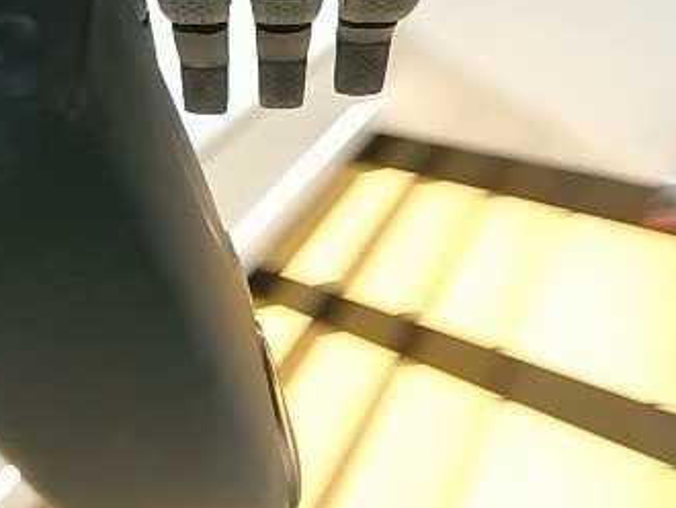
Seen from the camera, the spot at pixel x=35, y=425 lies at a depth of 6.5 cm.
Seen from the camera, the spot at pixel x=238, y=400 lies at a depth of 7.5 cm.
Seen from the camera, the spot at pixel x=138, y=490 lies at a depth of 7.6 cm.
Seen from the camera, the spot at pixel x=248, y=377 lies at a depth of 7.7 cm.
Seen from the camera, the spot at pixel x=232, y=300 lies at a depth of 7.3 cm.
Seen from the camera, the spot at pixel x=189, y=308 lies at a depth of 6.4 cm.
